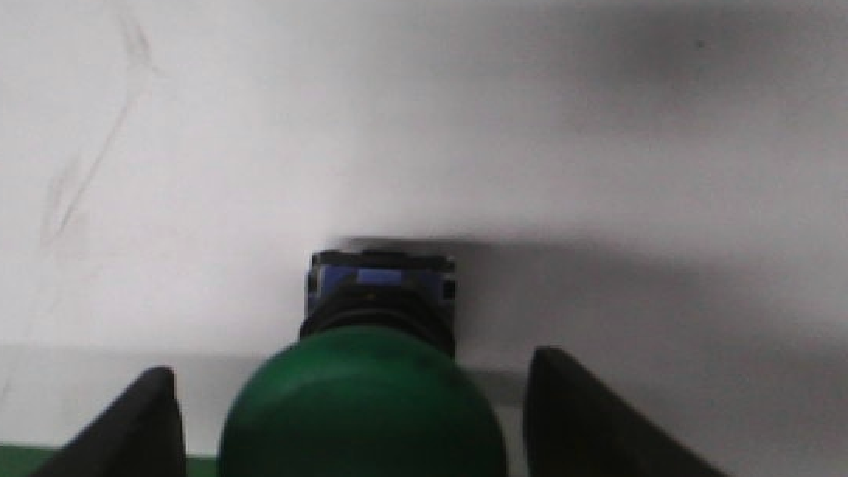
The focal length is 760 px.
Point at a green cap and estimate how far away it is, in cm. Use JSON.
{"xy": [365, 460], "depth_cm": 10.0}
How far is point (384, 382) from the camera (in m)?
0.099
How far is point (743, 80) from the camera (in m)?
0.166
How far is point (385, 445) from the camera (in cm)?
10.0
